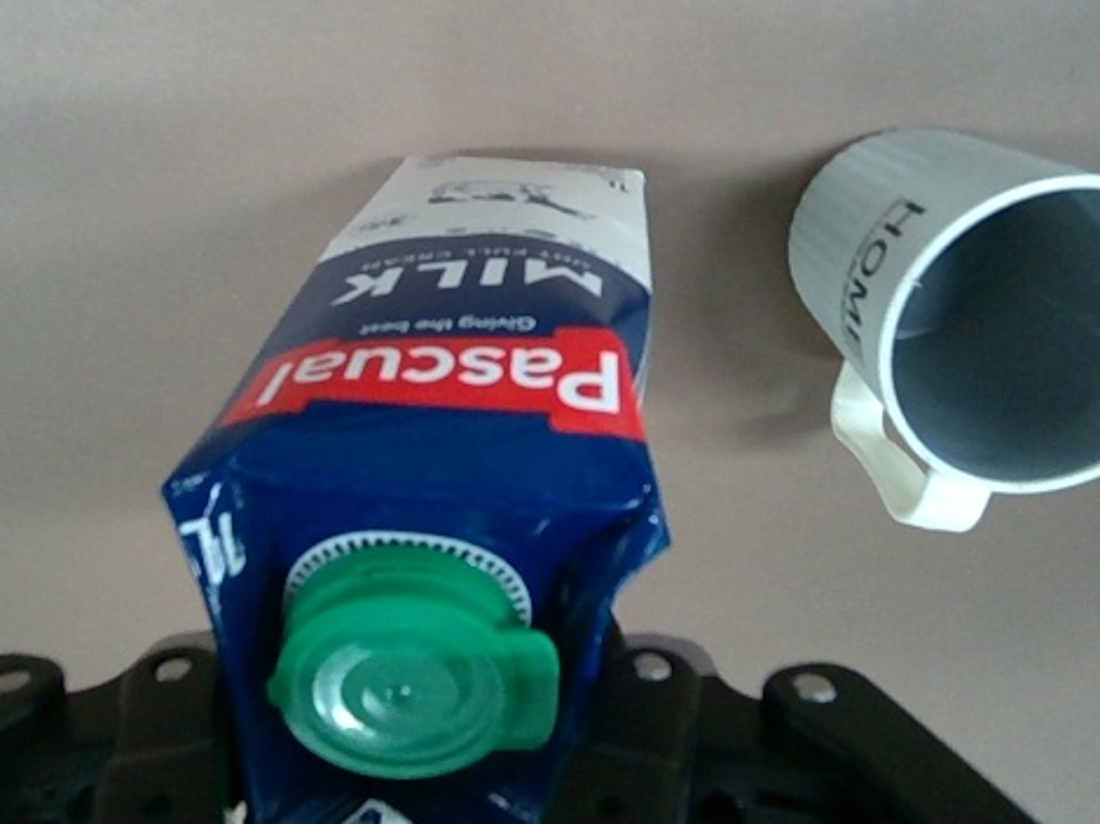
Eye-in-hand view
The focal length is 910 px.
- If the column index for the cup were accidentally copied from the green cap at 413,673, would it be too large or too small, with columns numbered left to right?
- Too small.
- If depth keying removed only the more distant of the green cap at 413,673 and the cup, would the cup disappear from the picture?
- Yes.
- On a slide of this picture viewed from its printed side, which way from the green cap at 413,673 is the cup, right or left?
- Right.
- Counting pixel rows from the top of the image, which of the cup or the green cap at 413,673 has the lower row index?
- The cup.
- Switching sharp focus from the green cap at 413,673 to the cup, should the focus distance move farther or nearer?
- Farther.
